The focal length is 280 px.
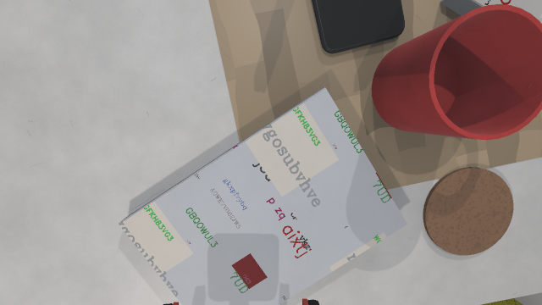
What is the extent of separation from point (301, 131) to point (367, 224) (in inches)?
4.02

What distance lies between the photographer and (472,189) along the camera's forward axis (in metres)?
0.259

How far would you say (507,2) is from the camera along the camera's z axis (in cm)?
21.9

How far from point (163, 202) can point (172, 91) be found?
0.094m

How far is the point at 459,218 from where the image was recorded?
0.862 feet

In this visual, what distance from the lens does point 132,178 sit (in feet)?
0.808

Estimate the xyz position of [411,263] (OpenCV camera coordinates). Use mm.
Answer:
(138, 110, 272)

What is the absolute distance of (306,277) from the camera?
248mm

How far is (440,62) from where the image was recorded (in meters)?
0.242

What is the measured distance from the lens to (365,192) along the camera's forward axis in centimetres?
24.0

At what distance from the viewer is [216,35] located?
233 millimetres

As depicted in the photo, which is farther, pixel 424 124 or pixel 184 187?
pixel 184 187

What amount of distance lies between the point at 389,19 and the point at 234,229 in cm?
22.1

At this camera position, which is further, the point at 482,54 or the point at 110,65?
the point at 110,65

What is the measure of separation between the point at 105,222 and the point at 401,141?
0.921 feet

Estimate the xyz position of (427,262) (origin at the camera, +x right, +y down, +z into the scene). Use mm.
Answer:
(154, 108, 272)

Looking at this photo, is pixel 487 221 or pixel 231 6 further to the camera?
pixel 487 221
